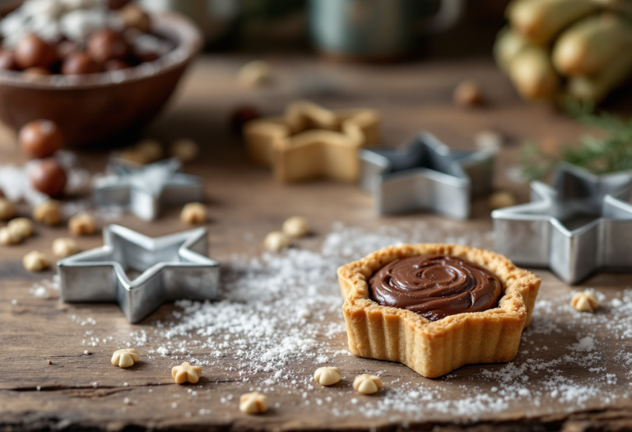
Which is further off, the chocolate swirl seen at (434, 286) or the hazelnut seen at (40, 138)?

the hazelnut

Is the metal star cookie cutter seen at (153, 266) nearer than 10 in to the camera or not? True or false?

false

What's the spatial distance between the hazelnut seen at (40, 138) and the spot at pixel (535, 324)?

approx. 10.2 in

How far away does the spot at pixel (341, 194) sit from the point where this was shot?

approx. 22.0 in

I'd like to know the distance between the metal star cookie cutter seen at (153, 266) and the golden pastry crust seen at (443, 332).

approx. 5.4 in

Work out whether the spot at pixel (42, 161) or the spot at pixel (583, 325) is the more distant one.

the spot at pixel (42, 161)

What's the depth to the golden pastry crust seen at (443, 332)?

approx. 16.1 in

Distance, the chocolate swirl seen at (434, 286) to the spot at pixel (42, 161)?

approx. 9.1 in

